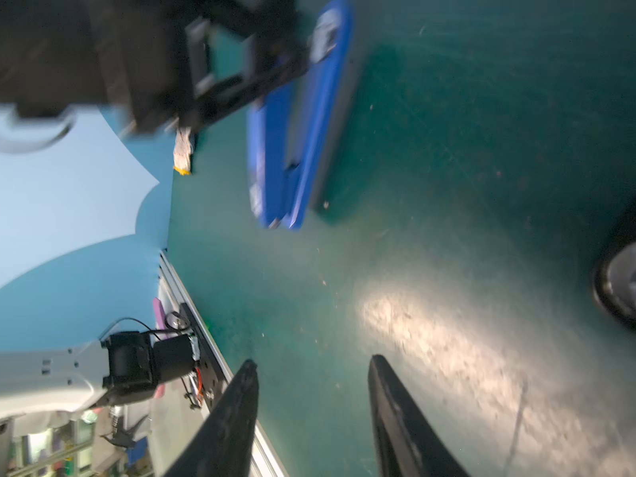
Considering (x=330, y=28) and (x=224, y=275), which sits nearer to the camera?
(x=330, y=28)

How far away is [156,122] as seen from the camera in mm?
108

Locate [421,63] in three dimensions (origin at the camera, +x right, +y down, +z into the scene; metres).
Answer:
(0.064, -0.102, 0.163)

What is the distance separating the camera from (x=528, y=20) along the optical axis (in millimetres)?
124

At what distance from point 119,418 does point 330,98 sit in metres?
0.926

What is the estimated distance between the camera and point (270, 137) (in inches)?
7.04

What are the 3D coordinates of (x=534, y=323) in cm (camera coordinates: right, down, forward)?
(10.1, 3.7, 13.2)

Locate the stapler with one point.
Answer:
[296,136]

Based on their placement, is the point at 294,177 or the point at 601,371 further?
the point at 294,177

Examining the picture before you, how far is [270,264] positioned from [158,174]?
0.481m

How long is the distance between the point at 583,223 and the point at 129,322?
0.863 metres

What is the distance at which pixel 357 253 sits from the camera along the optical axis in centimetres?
20.7

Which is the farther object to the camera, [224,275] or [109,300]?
[109,300]

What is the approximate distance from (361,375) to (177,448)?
590mm

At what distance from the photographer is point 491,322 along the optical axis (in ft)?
0.477

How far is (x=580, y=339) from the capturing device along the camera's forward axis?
0.122 m

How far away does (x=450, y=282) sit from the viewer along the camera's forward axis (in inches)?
6.24

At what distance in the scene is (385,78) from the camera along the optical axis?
0.594ft
